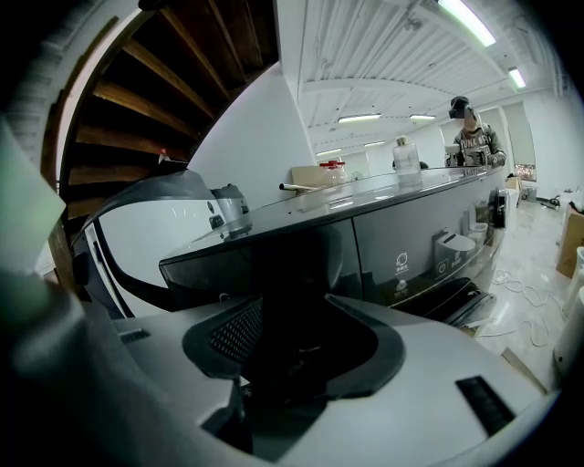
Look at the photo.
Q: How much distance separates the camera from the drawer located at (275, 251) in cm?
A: 9.6 centimetres, roughly.
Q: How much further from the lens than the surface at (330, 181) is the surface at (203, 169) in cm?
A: 41.6 centimetres more distance.
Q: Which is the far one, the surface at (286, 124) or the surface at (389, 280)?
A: The more distant is the surface at (286, 124).
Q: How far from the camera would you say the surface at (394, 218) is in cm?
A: I'd estimate 8.7 centimetres.
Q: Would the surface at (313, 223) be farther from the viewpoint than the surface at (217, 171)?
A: no
